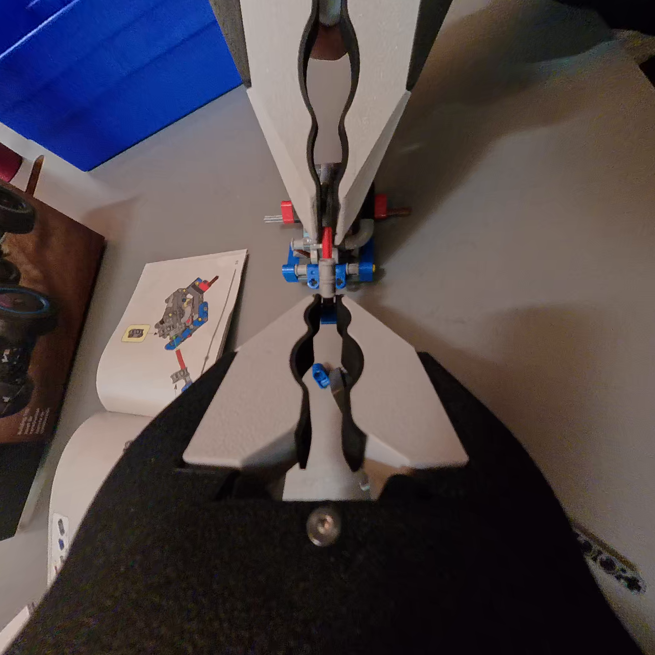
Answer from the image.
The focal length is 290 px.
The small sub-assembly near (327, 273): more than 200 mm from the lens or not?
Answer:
No.
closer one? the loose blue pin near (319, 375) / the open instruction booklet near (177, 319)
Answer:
The loose blue pin.
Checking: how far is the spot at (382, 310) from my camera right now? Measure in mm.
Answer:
181 mm.
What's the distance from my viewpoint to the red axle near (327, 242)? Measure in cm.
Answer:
13.9 cm.
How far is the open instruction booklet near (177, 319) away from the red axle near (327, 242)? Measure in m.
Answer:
0.144 m.
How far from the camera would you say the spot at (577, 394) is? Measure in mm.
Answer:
138 mm.
